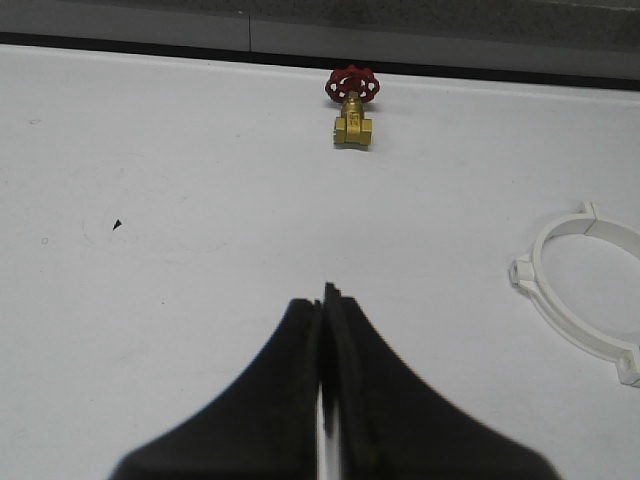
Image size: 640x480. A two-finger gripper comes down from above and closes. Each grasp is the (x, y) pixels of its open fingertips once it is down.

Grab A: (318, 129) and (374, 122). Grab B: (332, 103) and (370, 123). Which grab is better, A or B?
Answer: A

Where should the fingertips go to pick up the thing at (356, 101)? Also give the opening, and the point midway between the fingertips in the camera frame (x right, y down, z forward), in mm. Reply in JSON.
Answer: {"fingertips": [[329, 111], [373, 113]], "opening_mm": 42, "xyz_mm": [29, -100, 465]}

